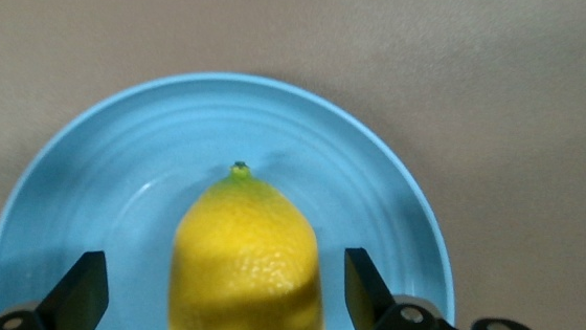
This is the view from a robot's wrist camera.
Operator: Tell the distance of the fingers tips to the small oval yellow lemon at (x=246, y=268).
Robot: 0.03 m from the fingertips.
